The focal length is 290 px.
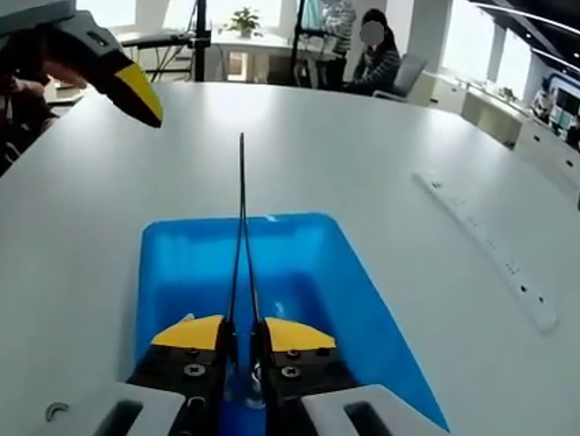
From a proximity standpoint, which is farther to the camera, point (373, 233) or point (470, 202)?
point (470, 202)

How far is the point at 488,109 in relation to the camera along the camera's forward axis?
2279mm

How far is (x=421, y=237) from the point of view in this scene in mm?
280

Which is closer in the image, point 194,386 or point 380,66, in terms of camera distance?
point 194,386

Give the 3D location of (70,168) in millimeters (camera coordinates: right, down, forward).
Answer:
(-260, -54, 266)

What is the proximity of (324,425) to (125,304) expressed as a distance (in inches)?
6.39

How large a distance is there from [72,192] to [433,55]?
14.374ft

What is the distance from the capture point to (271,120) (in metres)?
0.476

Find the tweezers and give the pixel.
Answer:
(241, 213)

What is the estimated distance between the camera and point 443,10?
9.219 feet

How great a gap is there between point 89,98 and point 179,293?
0.550m

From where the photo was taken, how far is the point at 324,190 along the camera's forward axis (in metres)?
0.322

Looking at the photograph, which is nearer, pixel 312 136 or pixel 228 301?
pixel 228 301

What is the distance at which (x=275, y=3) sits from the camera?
3.115 m

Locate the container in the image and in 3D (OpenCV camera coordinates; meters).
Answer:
(305, 265), at (0.012, 0.034, 0.206)

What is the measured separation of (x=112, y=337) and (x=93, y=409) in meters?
0.122

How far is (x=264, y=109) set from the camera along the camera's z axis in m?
0.519

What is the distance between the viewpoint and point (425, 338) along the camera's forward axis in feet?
0.607

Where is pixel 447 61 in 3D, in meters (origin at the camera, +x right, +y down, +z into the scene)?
(2.568, -2.295, 3.525)
